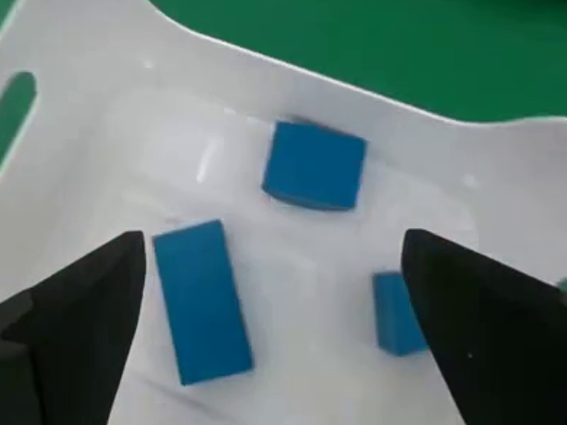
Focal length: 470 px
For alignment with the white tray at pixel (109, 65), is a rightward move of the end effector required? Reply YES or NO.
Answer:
NO
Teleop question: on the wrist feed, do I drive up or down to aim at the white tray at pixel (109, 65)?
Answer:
Up
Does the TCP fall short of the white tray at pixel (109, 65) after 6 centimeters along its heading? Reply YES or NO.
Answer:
YES
